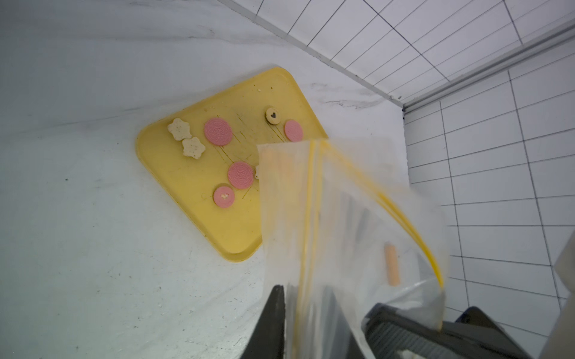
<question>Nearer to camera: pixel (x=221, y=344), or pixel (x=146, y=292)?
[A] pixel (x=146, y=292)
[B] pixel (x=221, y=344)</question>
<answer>[A]</answer>
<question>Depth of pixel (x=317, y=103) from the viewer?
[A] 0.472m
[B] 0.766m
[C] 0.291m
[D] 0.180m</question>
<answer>[A]</answer>
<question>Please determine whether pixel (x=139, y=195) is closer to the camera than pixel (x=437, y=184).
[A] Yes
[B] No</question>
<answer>[A]</answer>
